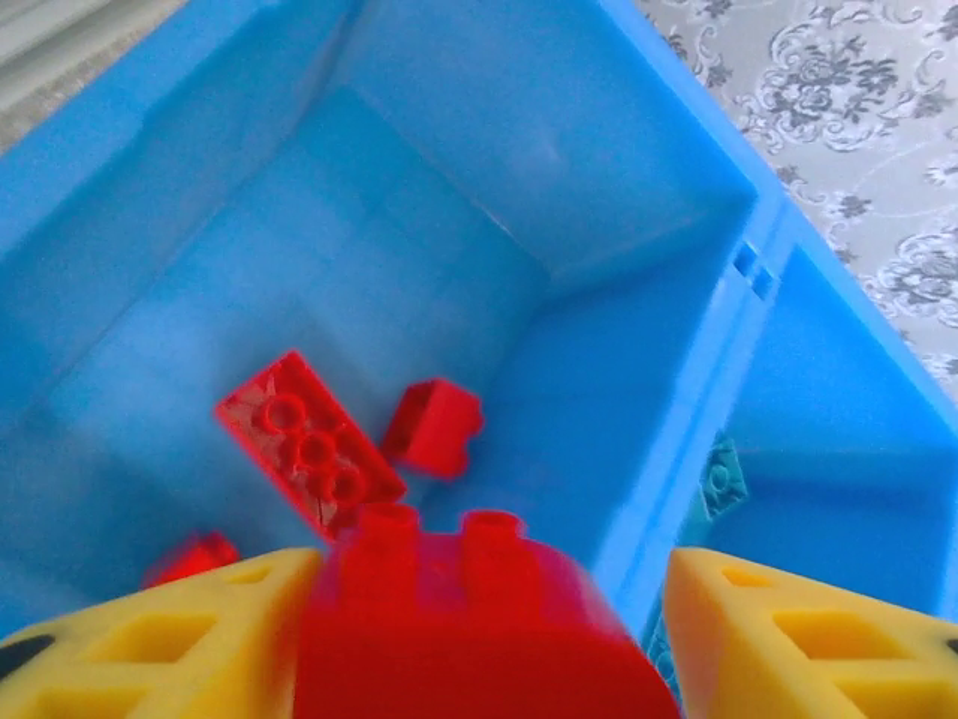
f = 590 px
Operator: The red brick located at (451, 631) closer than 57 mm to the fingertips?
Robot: Yes
